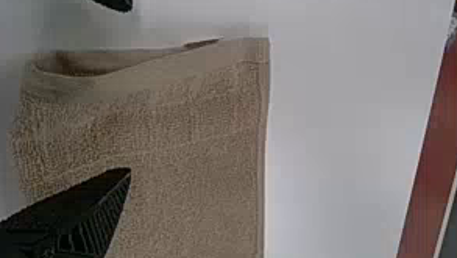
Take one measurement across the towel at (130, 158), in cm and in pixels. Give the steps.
Real size: about 16.8 cm
Endpoints: (14, 158), (262, 158)
Size in pixels = 262 - 14 = 248 px
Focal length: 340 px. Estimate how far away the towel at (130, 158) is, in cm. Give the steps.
Depth = focal length * real size / size in pixels = 340 * 16.8 / 248 = 23.0 cm
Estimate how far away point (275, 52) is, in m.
0.271
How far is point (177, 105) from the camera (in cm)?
22.7
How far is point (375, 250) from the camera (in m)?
0.449
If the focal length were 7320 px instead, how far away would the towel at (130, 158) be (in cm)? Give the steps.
Depth = focal length * real size / size in pixels = 7320 * 16.8 / 248 = 495.9 cm
